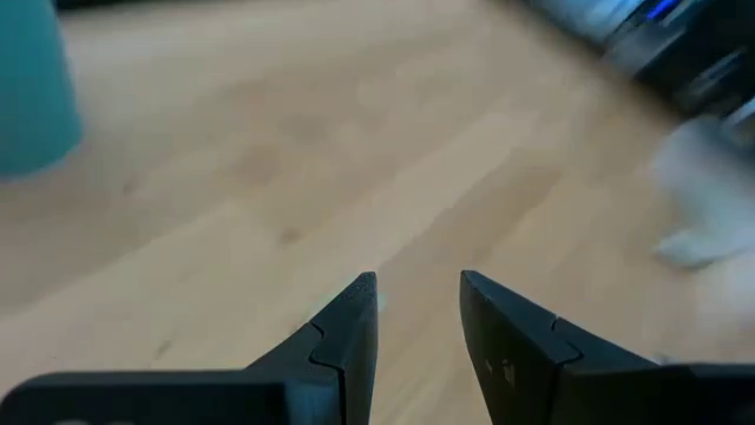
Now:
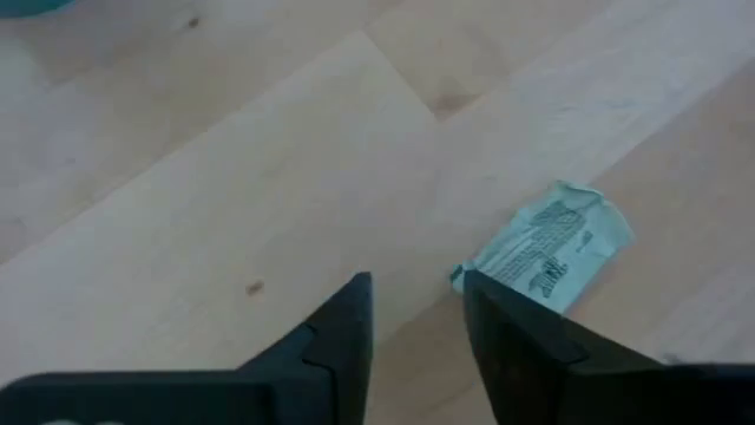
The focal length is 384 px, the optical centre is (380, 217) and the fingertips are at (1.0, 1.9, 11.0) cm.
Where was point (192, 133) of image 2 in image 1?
[122, 254]
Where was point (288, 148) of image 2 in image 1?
[189, 262]
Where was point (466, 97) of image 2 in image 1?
[299, 233]
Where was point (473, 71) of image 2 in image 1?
[303, 219]
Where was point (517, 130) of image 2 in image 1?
[328, 249]
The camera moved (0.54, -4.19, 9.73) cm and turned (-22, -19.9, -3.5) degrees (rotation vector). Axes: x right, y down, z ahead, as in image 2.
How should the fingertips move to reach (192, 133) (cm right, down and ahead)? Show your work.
In image 1: (122, 254)
Lens distortion: small
With the camera's turn undone = (122, 254) rotated by (22, 19.9, 3.5) degrees = (282, 97)
Disparity in x = 282 - 192 = 90 px
Pixels from centre = 282 - 380 = -98 px
Depth = (focal length * move right - pixels from centre * move ahead) / disparity = (384 * 0.54 - (-98) * 9.73) / 90 = (207.36 - (-953.54)) / 90 = 1160.9 / 90 = 12.9 cm
Right of the camera = (x - centre x) * depth / focal length = (192 - 380) * 12.9 / 384 = -6.3 cm
Down from the camera = (y - centre y) * depth / focal length = (133 - 217) * 12.9 / 384 = -2.8 cm
Offset = (right, down, depth) - fingertips = (-6.3, -2.8, 12.9) - (1.0, 1.9, 11.0) = (-7.3, -4.7, 1.9) cm
Would closing now pinch that exact spot? no
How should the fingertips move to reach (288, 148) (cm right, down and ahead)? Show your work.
In image 1: (189, 262)
Lens distortion: small
With the camera's turn undone = (189, 262) rotated by (22, 19.9, 3.5) degrees = (336, 106)
Disparity in x = 336 - 288 = 48 px
Pixels from centre = 336 - 380 = -44 px
Depth = (focal length * move right - pixels from centre * move ahead) / disparity = (384 * 0.54 - (-44) * 9.73) / 48 = (207.36 - (-428.12)) / 48 = 635.48 / 48 = 13.2 cm
Right of the camera = (x - centre x) * depth / focal length = (288 - 380) * 13.2 / 384 = -3.2 cm
Down from the camera = (y - centre y) * depth / focal length = (148 - 217) * 13.2 / 384 = -2.4 cm
Offset = (right, down, depth) - fingertips = (-3.2, -2.4, 13.2) - (1.0, 1.9, 11.0) = (-4.2, -4.3, 2.2) cm
Would closing now pinch that exact spot? no
